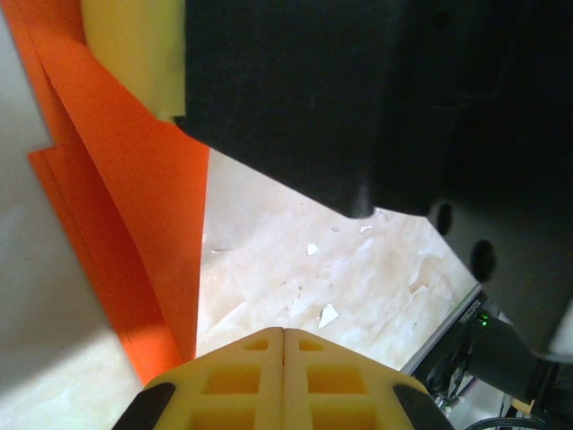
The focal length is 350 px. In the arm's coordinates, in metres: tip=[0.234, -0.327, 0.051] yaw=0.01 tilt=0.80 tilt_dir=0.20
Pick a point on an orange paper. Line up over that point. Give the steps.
Orange paper: pixel (124, 176)
Going straight down, the gripper lands at: (206, 296)
Error right in the image ≈ -0.023 m
Error up in the image ≈ 0.043 m
Image right, in the arm's axes = (cos(yaw), sin(yaw)) = (cos(0.01), sin(0.01)) = (1.000, 0.010)
Image up, in the arm's axes = (-sin(yaw), cos(yaw)) = (-0.010, 1.000)
Move = error right * image right + error up * image up = -0.023 * (1.000, 0.010) + 0.043 * (-0.010, 1.000) = (-0.023, 0.043) m
Goal = tip + move = (0.234, -0.327) + (-0.023, 0.043) = (0.211, -0.284) m
Length of the move = sqrt((-0.023)^2 + 0.043^2) = 0.049 m
Already lined up (within 0.02 m)? 0.049 >= 0.02, so no
